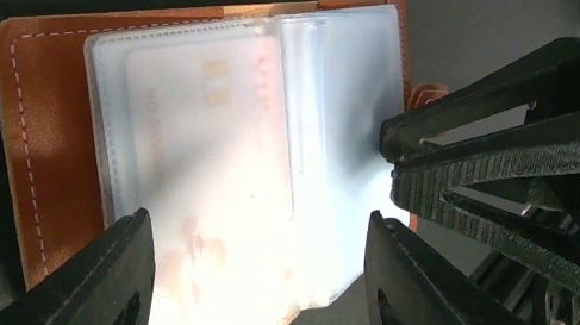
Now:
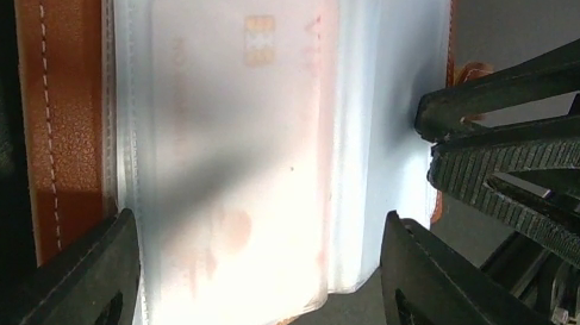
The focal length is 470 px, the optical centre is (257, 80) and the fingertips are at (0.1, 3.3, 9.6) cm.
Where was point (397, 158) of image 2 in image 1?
[360, 181]
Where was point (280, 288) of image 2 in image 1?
[253, 303]
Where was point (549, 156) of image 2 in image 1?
[493, 167]
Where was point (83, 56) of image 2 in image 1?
[58, 113]
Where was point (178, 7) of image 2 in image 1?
[143, 62]
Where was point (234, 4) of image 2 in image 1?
[190, 54]
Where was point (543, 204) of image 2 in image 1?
[499, 213]
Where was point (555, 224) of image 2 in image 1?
[510, 231]
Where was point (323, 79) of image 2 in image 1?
[275, 111]
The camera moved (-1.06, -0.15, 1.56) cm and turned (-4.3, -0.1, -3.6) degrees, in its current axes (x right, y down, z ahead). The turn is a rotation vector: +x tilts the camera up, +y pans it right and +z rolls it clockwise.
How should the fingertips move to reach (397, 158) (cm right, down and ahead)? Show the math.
In image 1: (360, 181)
Lens distortion: small
Without the rotation = (360, 181) rotated by (4.3, 0.1, 3.6) degrees = (354, 151)
Disparity in x = 354 - 397 = -43 px
Pixels from centre = 354 - 257 = 97 px
Depth = (focal length * move right - pixels from centre * move ahead) / disparity = (470 * (-1.06) - 97 * 1.56) / (-43) = (-498.2 - 151.32) / (-43) = -649.52 / (-43) = 15.1 cm
Right of the camera = (x - centre x) * depth / focal length = (397 - 257) * 15.1 / 470 = 4.5 cm
Down from the camera = (y - centre y) * depth / focal length = (158 - 80) * 15.1 / 470 = 2.5 cm
From the fingertips = (right, down, depth) - fingertips = (4.5, 2.5, 15.1) - (0.1, 3.3, 9.6) = (4.4, -0.8, 5.5) cm
Between the fingers? no
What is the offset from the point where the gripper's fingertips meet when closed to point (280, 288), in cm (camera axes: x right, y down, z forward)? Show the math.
In image 1: (253, 303)
Lens distortion: small
Without the rotation = (253, 303) rotated by (4.3, 0.1, 3.6) degrees = (241, 261)
Disparity in x = 241 - 280 = -39 px
Pixels from centre = 241 - 257 = -16 px
Depth = (focal length * move right - pixels from centre * move ahead) / disparity = (470 * (-1.06) - (-16) * 1.56) / (-39) = (-498.2 - (-24.96)) / (-39) = -473.24 / (-39) = 12.1 cm
Right of the camera = (x - centre x) * depth / focal length = (280 - 257) * 12.1 / 470 = 0.6 cm
Down from the camera = (y - centre y) * depth / focal length = (288 - 80) * 12.1 / 470 = 5.4 cm
From the fingertips = (right, down, depth) - fingertips = (0.6, 5.4, 12.1) - (0.1, 3.3, 9.6) = (0.5, 2.1, 2.5) cm
Between the fingers? no
